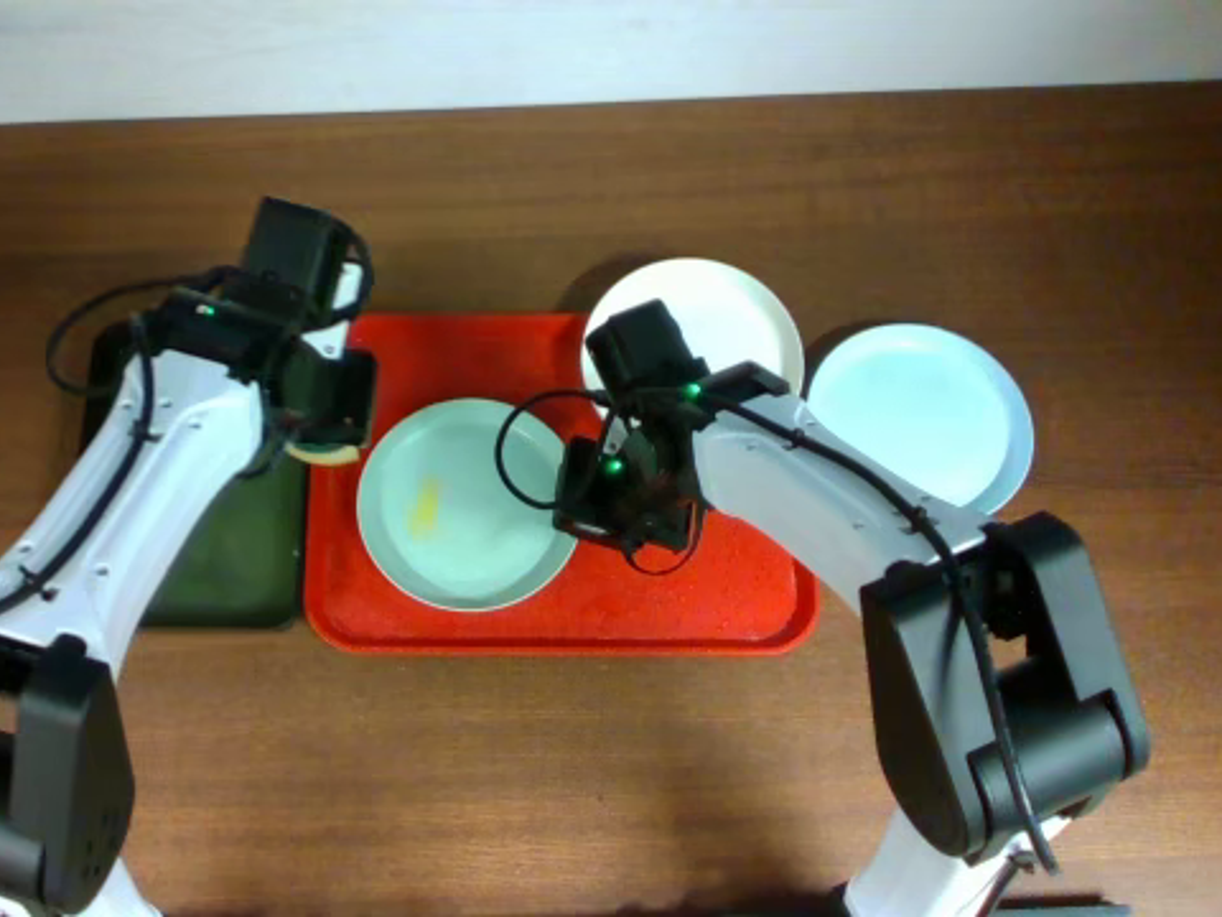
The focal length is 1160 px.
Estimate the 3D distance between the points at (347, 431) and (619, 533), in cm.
20.8
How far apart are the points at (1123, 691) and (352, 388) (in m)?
0.47
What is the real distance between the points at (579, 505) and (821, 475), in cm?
27.0
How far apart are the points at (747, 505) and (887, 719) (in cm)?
15.4
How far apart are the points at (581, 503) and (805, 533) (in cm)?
26.3
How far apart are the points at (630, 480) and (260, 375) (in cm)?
30.5
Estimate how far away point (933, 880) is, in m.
0.57
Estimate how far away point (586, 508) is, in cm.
82.3
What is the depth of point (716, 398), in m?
0.66
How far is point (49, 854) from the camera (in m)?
0.45
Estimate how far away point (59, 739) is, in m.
0.44
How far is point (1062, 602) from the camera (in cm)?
47.8
